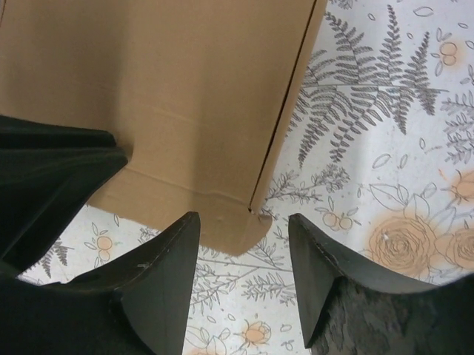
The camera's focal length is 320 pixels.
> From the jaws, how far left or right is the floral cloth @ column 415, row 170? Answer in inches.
4.3 inches to the right.
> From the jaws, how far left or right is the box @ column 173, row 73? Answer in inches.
1.6 inches to the left.
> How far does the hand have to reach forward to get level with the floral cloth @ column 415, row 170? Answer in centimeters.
Roughly 5.2 centimeters.
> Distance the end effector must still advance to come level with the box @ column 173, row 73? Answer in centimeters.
Roughly 8.8 centimeters.
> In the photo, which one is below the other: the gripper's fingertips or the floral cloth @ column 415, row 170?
The gripper's fingertips.
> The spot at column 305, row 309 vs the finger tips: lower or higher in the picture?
Lower.
